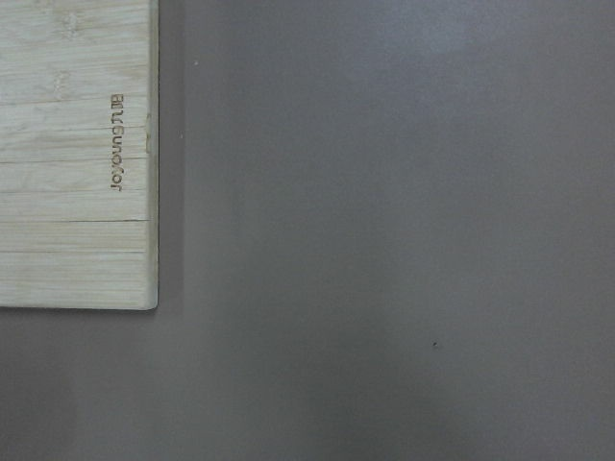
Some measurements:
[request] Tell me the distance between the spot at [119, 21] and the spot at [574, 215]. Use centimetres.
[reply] roughly 34.3 cm
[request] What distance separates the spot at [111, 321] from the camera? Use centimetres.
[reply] roughly 33.9 cm
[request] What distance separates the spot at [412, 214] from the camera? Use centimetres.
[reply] roughly 30.3 cm
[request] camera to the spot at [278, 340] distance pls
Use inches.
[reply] roughly 12.5 in
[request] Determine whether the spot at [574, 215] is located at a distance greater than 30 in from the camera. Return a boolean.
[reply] false
